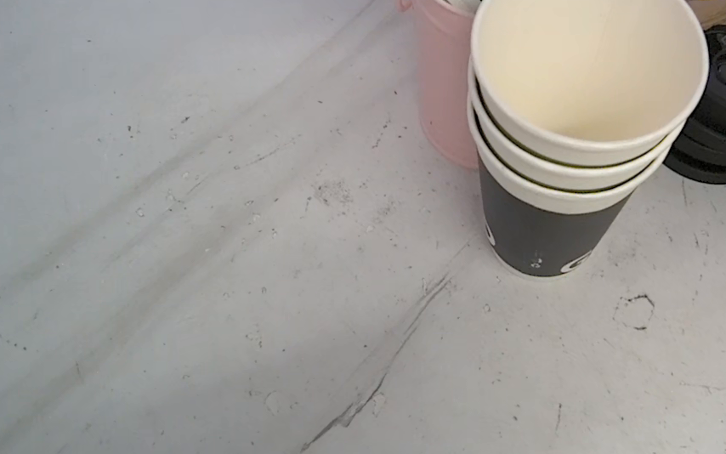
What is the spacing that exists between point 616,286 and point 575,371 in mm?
54

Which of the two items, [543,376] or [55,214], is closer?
[543,376]

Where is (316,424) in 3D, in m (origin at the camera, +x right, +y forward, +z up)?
(-0.022, 0.300, -0.096)

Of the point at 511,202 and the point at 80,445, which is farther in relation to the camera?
the point at 80,445

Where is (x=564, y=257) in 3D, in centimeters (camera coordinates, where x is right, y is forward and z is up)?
(10.2, 27.6, -1.5)

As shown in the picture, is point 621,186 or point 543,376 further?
point 543,376

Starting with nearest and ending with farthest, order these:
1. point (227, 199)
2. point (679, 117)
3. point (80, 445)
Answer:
point (679, 117) → point (80, 445) → point (227, 199)

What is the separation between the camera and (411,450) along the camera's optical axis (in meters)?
0.29

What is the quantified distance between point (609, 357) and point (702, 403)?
53mm

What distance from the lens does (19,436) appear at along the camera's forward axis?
1.064ft

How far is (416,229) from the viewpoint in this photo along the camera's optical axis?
0.34 meters

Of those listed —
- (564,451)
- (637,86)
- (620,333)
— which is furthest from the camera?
(620,333)

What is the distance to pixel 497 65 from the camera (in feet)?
0.76

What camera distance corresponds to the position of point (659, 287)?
30.1 cm

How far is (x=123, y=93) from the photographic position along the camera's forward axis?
42.2 cm

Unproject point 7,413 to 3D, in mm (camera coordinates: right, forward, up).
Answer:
(-180, 331, -93)

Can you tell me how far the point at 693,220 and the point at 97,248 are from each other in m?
0.35

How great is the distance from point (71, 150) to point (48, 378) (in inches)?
5.53

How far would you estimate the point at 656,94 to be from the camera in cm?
21.8

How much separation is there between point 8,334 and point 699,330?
15.00 inches

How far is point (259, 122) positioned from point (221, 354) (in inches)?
5.71

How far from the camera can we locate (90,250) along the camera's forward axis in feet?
1.21

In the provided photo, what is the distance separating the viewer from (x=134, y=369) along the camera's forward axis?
33.1cm
